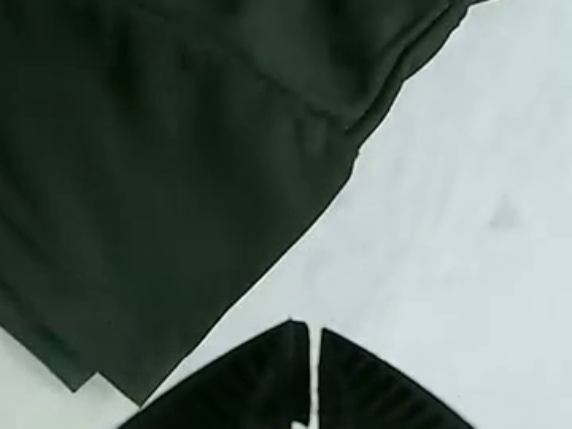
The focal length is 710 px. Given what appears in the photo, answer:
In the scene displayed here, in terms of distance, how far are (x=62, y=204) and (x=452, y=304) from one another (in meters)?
0.131

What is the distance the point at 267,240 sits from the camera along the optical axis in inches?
8.47

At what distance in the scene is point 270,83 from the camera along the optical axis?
0.208 m

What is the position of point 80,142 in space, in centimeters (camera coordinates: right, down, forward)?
(-5.6, -1.9, 20.2)

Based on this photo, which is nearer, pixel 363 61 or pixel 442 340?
pixel 363 61

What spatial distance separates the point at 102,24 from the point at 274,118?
52 mm

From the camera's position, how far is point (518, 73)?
24.9cm

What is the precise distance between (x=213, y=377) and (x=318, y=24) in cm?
12.8

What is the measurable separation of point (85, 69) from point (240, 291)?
0.076 meters

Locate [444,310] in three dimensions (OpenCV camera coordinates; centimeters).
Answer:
(5.5, 3.4, 24.6)

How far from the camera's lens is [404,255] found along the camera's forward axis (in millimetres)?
241

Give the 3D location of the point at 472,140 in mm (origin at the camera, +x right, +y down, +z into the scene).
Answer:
(65, -26, 246)

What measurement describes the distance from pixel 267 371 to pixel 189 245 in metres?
0.097

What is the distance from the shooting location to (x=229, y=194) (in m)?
0.211

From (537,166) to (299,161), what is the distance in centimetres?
9.7

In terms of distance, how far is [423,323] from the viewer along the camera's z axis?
0.244 m

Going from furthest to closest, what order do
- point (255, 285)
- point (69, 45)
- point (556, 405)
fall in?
point (556, 405)
point (255, 285)
point (69, 45)

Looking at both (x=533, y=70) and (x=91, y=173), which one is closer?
(x=91, y=173)

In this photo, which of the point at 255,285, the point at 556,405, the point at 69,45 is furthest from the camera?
the point at 556,405

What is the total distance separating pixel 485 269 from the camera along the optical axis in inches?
9.83

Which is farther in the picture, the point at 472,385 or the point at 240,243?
the point at 472,385

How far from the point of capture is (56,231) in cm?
20.3

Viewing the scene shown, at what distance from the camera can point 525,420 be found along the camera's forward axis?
25.7 cm
